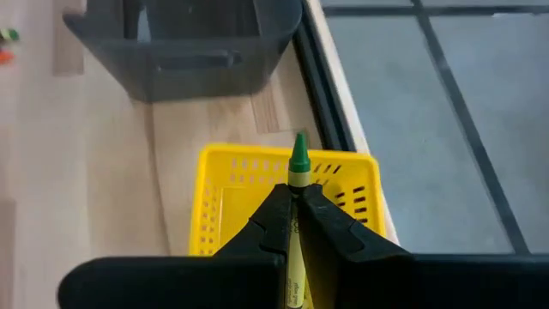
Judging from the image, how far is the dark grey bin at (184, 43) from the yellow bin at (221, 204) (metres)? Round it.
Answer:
Just about 0.11 m.
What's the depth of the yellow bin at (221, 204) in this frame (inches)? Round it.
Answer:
8 in from the camera.
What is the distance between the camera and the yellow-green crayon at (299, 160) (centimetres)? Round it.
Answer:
Around 10 cm.
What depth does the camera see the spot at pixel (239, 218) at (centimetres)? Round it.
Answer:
Looks like 20 cm.
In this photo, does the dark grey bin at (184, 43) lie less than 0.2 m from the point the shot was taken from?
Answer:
yep
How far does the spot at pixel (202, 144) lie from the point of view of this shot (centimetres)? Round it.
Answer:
About 22 cm from the camera.
